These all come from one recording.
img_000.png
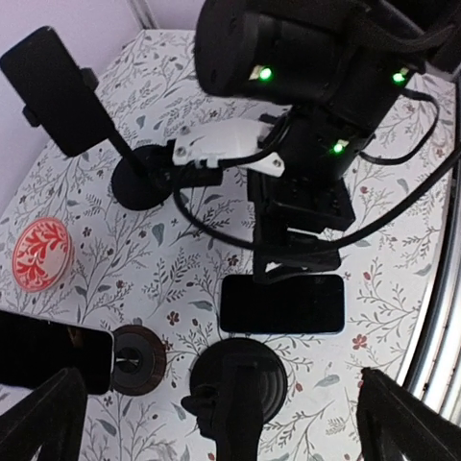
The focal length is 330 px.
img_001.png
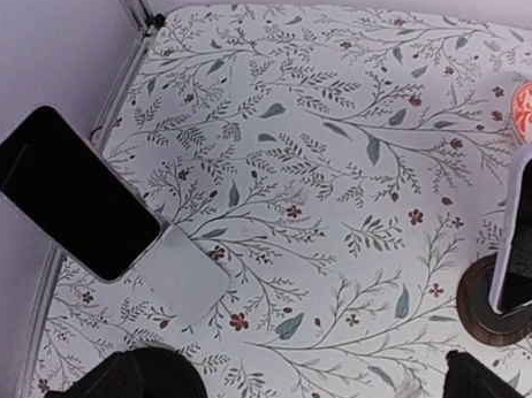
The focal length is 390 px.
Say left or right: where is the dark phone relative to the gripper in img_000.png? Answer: Left
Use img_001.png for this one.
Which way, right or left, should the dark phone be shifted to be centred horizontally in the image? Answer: Right
